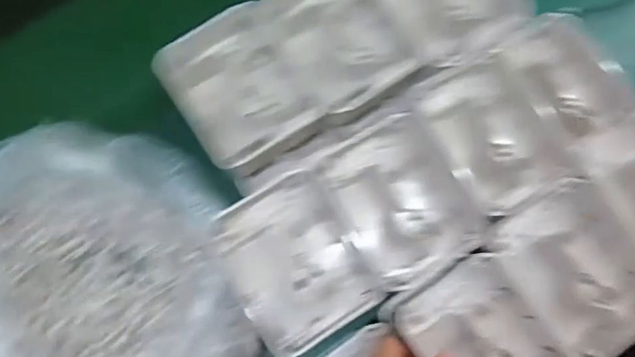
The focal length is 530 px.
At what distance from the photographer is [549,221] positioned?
47.2 centimetres

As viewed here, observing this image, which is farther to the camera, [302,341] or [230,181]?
[230,181]

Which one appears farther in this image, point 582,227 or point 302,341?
point 582,227

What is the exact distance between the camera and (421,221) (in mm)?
456

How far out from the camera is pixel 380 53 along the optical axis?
474 millimetres

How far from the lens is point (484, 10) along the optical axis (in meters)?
0.47

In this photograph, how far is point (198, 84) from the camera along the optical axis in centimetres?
45.5

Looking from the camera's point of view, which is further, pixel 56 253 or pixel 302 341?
pixel 56 253

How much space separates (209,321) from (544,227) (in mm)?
303

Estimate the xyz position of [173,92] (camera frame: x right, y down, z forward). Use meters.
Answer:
(-0.123, -0.073, 0.450)

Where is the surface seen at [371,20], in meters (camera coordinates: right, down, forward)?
(0.048, -0.142, 0.474)

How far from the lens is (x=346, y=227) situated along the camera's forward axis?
17.79 inches

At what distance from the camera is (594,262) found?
45.3cm

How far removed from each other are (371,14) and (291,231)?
0.674 feet

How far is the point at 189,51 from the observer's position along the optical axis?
1.503ft

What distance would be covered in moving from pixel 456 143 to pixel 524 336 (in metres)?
0.17

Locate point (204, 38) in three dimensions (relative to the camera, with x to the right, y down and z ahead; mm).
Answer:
(-99, -123, 464)

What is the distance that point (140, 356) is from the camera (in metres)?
0.45

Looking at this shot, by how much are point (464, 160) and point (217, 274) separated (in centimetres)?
22.9

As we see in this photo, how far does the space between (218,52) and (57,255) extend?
234 mm

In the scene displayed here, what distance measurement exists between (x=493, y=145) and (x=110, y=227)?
1.165 feet
